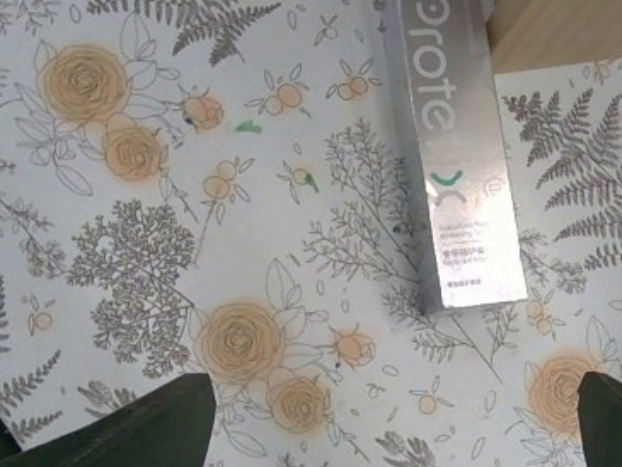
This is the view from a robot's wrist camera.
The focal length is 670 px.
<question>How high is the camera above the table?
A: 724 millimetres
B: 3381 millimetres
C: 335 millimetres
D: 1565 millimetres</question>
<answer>C</answer>
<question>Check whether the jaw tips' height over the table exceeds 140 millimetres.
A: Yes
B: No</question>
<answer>A</answer>
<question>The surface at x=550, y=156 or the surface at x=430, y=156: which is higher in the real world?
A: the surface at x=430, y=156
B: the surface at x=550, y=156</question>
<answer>A</answer>
